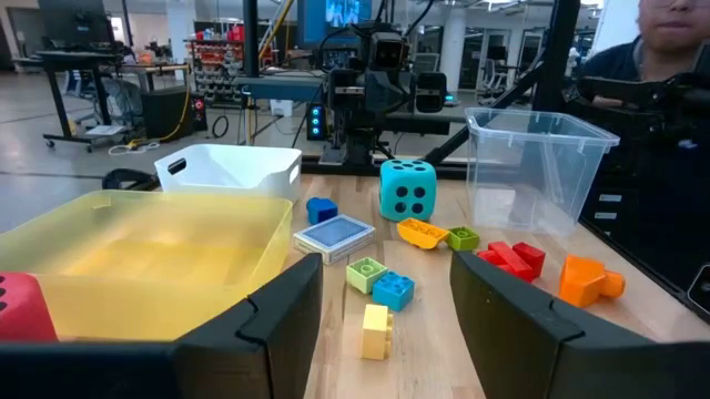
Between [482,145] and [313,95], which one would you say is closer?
[482,145]

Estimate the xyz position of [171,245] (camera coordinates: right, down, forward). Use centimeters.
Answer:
(-23.9, 5.4, 45.7)

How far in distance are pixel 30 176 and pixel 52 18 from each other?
167.0cm

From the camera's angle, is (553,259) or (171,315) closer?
(171,315)

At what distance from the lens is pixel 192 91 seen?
4.67 meters

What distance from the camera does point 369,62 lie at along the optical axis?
22.65 inches

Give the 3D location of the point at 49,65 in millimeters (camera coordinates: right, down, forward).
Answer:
(-3116, -1384, 3588)

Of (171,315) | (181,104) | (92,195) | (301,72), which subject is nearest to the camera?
(171,315)

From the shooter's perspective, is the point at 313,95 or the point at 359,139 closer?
the point at 359,139

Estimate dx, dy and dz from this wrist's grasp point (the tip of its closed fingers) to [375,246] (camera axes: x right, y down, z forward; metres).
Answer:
(0.013, 0.039, 0.369)

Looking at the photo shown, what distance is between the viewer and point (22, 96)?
16.281 feet

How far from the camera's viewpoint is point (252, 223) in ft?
1.50

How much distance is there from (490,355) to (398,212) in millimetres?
465

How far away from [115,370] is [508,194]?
21.17 inches

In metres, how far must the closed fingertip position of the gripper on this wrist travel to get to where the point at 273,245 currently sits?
0.26

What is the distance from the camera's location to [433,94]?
584mm

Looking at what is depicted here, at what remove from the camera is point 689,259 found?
47.7cm

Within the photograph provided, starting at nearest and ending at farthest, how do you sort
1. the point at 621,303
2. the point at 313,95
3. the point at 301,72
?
the point at 621,303 < the point at 313,95 < the point at 301,72

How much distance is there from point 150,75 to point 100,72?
0.51 m

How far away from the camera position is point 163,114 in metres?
4.23

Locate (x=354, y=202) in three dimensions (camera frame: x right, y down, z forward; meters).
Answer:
(-0.006, -0.001, 0.618)

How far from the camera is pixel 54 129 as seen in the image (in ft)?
14.81

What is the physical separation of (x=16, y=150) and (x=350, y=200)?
4833mm

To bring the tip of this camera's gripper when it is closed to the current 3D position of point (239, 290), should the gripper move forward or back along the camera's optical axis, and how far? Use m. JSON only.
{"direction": "forward", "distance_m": 0.175}

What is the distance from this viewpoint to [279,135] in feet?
12.78

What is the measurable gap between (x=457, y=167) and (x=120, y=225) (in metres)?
0.63

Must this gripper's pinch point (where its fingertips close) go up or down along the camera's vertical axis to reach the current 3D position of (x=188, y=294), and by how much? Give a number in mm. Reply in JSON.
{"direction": "down", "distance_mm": 52}
